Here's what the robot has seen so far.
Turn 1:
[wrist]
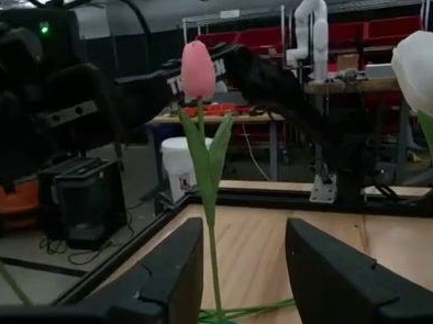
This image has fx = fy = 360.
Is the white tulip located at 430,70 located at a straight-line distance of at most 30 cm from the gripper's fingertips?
Yep.
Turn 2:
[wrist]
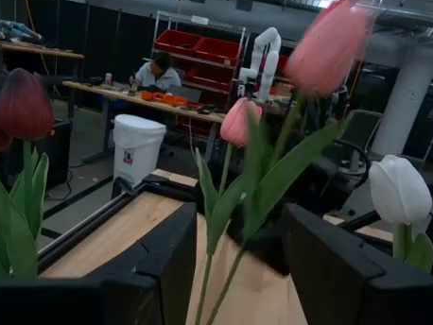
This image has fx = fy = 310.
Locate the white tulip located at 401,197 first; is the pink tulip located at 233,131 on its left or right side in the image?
left
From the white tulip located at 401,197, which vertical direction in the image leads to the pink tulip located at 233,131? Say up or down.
up
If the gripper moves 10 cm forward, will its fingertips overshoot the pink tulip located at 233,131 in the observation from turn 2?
Nope.
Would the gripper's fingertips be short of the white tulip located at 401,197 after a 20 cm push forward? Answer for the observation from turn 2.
Nope.
